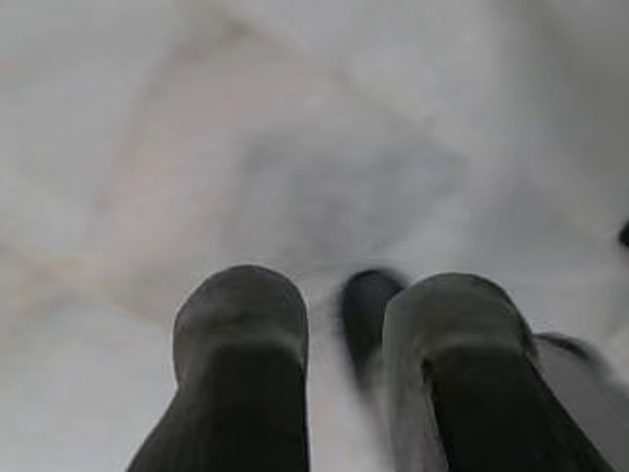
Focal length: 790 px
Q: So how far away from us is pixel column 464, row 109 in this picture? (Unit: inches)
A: 24.7
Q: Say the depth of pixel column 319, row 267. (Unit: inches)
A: 24.5
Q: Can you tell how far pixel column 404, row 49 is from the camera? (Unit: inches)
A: 24.5
